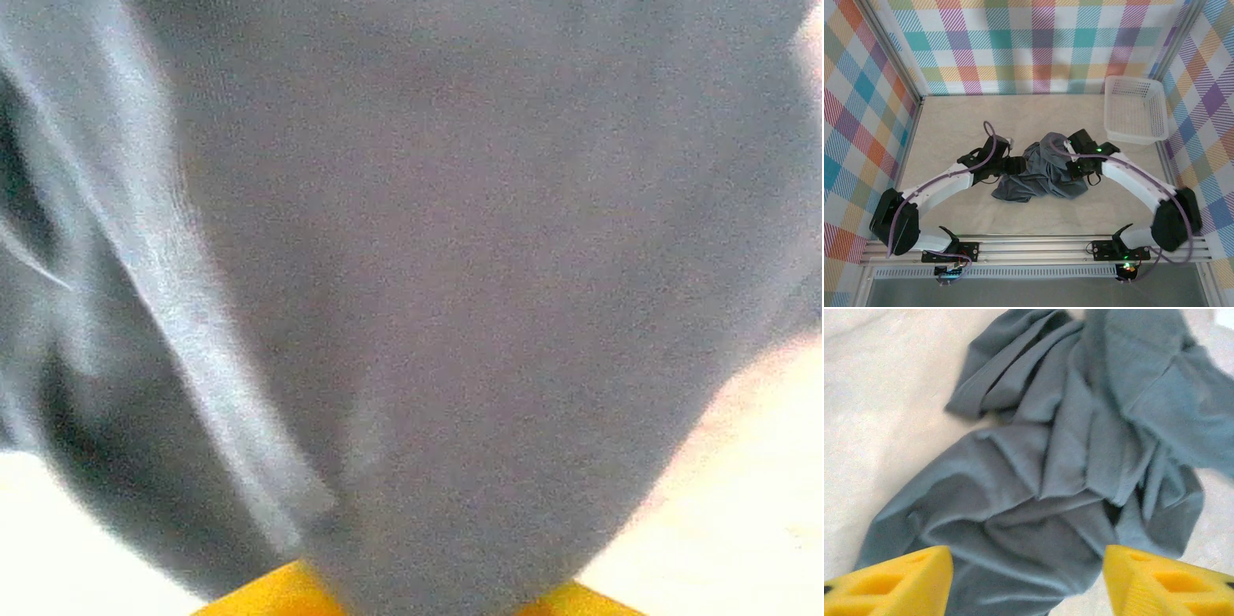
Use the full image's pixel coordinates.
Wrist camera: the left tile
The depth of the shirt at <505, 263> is 0.17 m.
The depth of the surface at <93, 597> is 0.20 m.
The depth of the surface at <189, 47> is 0.15 m.
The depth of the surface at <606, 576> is 0.20 m.
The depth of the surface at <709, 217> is 0.18 m.
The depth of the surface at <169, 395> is 0.16 m.
